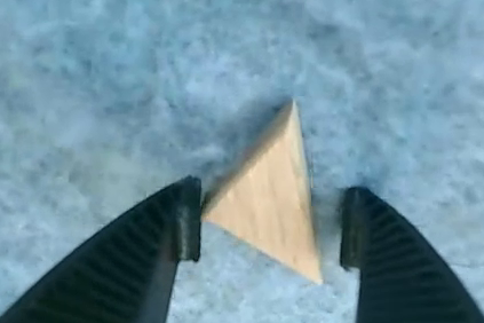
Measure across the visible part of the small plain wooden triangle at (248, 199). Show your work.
Physical size ≈ 2.4 cm
Edges: (202, 206), (309, 191)
Size in pixels = √((309 - 202)² + (206 - 191)²) = 108 px
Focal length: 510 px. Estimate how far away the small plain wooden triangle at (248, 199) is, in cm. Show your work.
Distance = focal length · physical size / size in pixels = 510 · 2.4 / 108 = 11.3 cm
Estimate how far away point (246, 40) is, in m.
0.09
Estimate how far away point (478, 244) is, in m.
0.11
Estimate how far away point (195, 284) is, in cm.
13.3
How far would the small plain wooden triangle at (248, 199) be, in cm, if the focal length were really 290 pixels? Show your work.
Distance = focal length · physical size / size in pixels = 290 · 2.4 / 108 = 6.4 cm
